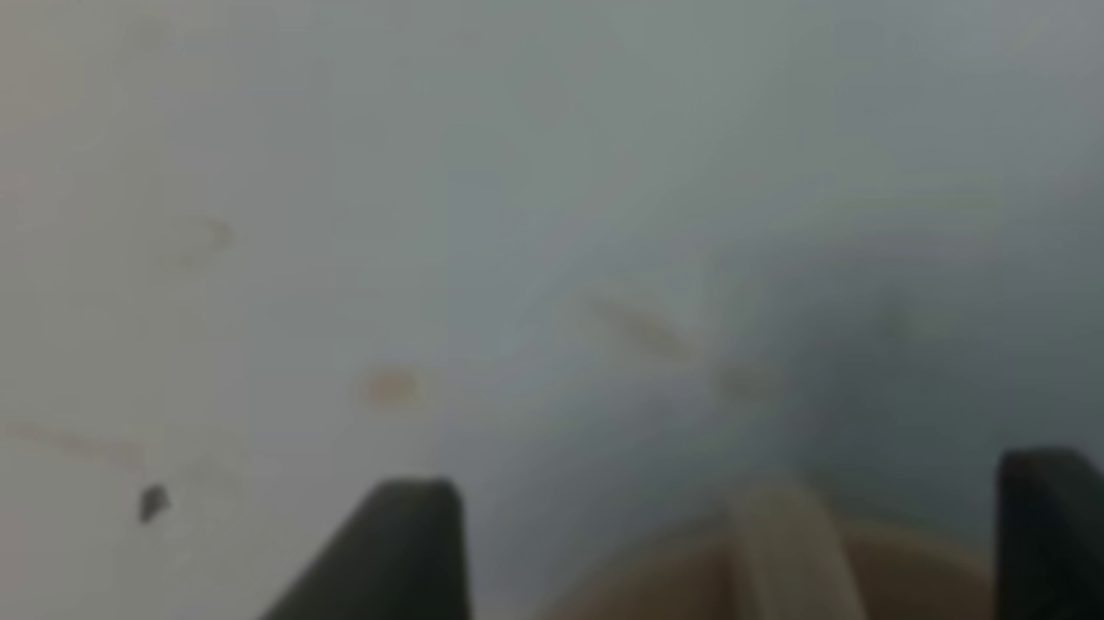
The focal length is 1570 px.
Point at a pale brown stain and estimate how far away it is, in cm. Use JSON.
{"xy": [634, 328], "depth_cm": 20.7}
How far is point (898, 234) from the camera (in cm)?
21.1
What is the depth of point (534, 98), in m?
0.200
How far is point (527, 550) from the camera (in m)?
0.101
